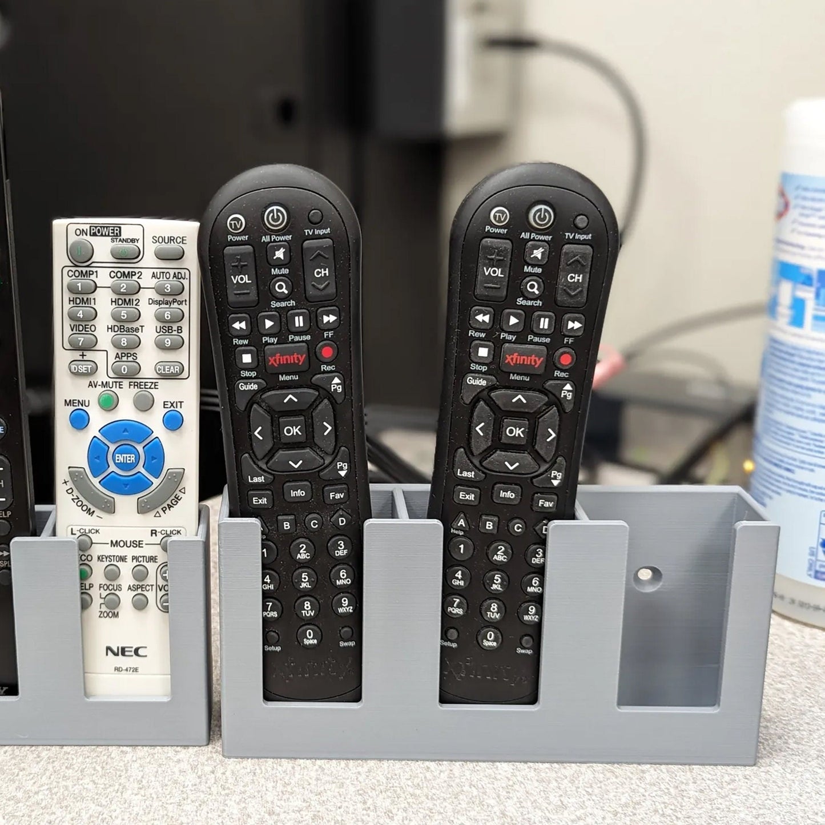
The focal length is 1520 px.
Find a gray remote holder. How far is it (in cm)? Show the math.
Pixel: (597, 641)
Edges: (222, 670), (767, 616)
Size in the image = √((767 − 222)² + (670 − 616)²) = 548 px
True size ≈ 20.5 cm
Depth = focal length × true size ÷ size in the image = 1520 × 20.5 ÷ 548 = 56.9 cm
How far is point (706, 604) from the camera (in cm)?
60.1
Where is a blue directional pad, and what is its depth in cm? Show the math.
Pixel: (125, 457)
Edges: (89, 446), (163, 469)
Size in the image = √((163 − 89)² + (469 − 446)²) = 77 px
True size ≈ 2.9 cm
Depth = focal length × true size ÷ size in the image = 1520 × 2.9 ÷ 77 = 57.2 cm
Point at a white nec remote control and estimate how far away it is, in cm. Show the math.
Pixel: (125, 432)
Edges: (125, 218), (125, 693)
Size in the image = 693 − 218 = 475 px
True size ≈ 17.7 cm
Depth = focal length × true size ÷ size in the image = 1520 × 17.7 ÷ 475 = 56.6 cm
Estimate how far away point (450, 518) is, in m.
0.57
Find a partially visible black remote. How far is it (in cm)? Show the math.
Pixel: (511, 411)
Edges: (478, 700), (544, 163)
Size in the image = √((544 − 478)² + (700 − 163)²) = 541 px
True size ≈ 19.8 cm
Depth = focal length × true size ÷ size in the image = 1520 × 19.8 ÷ 541 = 55.6 cm
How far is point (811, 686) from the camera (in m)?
0.64
